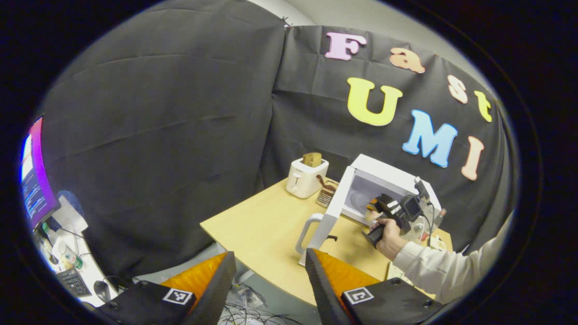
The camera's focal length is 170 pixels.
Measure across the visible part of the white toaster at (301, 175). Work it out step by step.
Actual size ≈ 15.2 cm
Endpoints: (288, 172), (318, 180)
Size in the image = √((318 - 288)² + (180 - 172)²) = 31 px
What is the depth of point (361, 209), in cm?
70.5
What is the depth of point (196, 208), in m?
0.95
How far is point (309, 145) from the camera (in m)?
1.11
